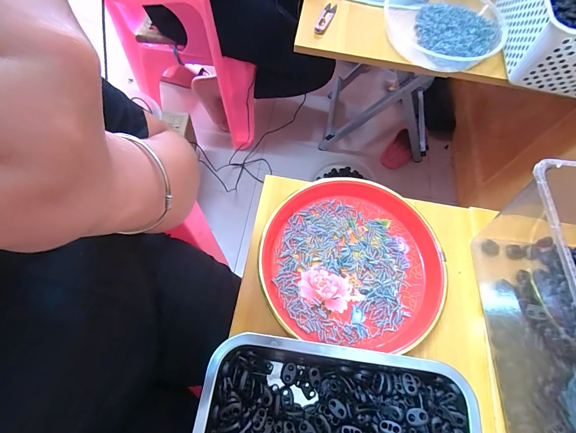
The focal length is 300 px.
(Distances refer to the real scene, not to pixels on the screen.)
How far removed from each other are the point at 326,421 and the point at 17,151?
323 millimetres

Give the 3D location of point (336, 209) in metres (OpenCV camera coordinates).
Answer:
(0.067, -0.010, 0.412)

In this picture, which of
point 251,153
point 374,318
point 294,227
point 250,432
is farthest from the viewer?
point 251,153

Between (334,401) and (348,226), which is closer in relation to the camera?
(334,401)

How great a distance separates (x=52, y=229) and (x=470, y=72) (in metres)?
0.740

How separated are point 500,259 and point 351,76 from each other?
0.991 metres

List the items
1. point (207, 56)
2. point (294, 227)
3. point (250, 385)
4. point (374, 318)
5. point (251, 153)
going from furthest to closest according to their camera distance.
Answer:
point (251, 153), point (207, 56), point (294, 227), point (374, 318), point (250, 385)

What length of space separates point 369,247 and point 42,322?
1.336 feet

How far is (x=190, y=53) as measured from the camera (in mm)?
826

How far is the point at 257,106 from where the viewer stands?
1.242 meters

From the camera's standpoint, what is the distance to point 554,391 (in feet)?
1.047

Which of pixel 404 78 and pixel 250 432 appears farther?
pixel 404 78

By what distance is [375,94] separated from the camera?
1.451 meters

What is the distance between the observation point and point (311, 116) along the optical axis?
45.44 inches

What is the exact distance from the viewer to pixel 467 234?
0.431m

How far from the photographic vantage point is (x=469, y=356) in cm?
35.6

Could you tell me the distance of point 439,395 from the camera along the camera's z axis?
30.0 centimetres

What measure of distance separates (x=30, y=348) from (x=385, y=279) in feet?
1.392

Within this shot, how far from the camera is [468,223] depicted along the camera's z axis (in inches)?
17.15

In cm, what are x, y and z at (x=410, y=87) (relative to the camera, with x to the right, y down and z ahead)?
(34.3, -36.1, 83.4)

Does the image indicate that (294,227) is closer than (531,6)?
Yes

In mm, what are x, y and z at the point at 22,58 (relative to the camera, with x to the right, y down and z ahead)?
(-57, -34, 64)

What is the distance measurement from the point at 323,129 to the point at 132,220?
1046 mm
